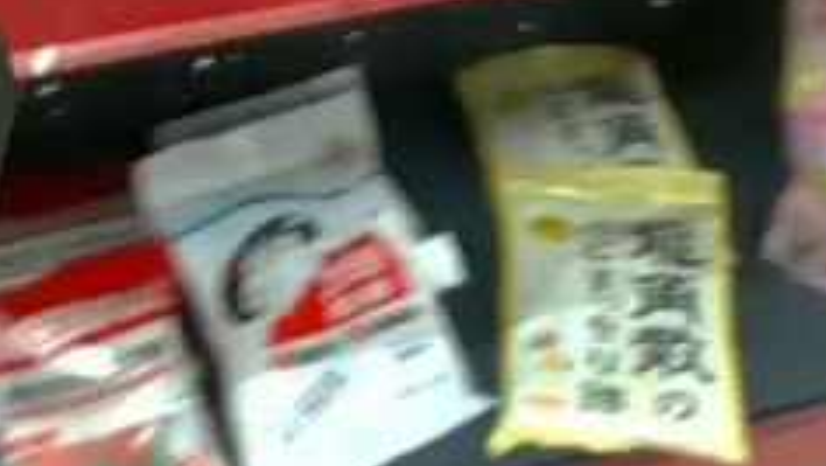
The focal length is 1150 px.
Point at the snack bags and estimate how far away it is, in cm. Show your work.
Pixel: (607, 264)
Edges: (505, 309), (733, 315)
Span in pixels = √((733 − 505)² + (315 − 309)²) = 228 px
Real span ≈ 12.7 cm
Distance = focal length × real span ÷ span in pixels = 1150 × 12.7 ÷ 228 = 64.1 cm
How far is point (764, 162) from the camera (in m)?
0.742
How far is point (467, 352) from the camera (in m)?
0.648
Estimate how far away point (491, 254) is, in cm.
69.5
